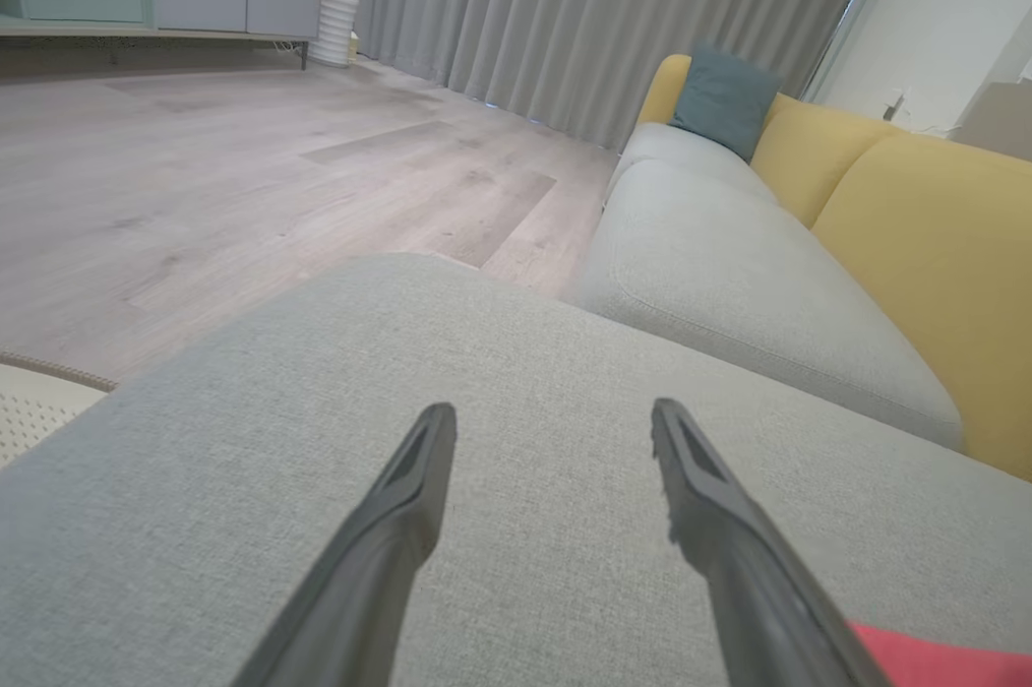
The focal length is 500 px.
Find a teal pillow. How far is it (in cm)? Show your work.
Position in the image: (729, 90)
Edge pixels: (685, 84), (765, 119)
Span in the image = √((765 - 685)² + (119 - 84)²) = 87 px
True span ≈ 44.1 cm
Distance from the camera = focal length × true span / span in the image = 500 × 44.1 / 87 = 253.4 cm
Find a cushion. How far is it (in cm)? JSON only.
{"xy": [711, 271], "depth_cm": 72.6}
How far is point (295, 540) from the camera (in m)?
0.213
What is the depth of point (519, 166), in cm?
233.0
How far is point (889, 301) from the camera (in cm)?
101.9
